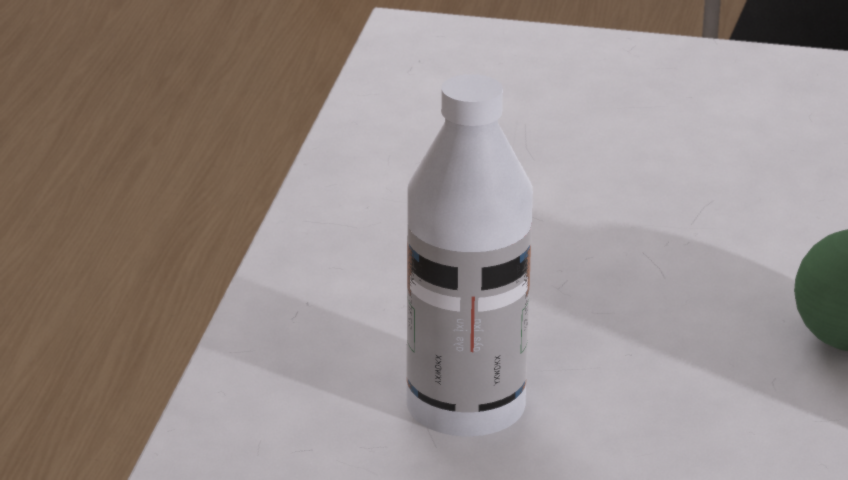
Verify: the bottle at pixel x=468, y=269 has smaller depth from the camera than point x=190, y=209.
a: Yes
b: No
a
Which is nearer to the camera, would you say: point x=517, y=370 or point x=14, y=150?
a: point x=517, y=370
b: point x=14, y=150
a
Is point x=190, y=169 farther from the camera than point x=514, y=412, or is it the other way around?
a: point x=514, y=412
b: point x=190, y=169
b
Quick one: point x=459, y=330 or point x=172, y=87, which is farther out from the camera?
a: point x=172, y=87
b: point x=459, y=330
a
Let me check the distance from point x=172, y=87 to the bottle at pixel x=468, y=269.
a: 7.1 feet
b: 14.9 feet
a
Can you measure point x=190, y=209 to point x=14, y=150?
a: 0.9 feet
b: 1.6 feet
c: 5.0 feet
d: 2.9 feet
a
